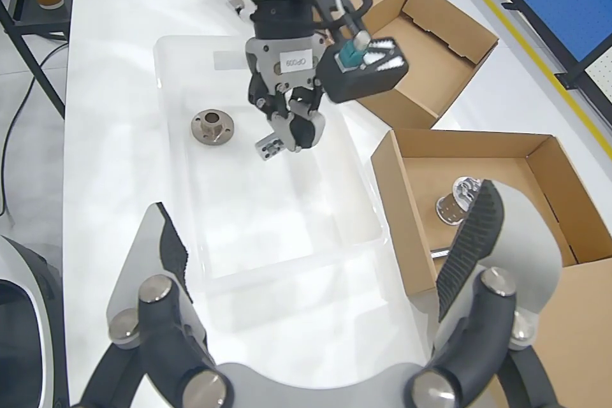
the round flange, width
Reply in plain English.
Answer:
That'd be about 0.054 m.
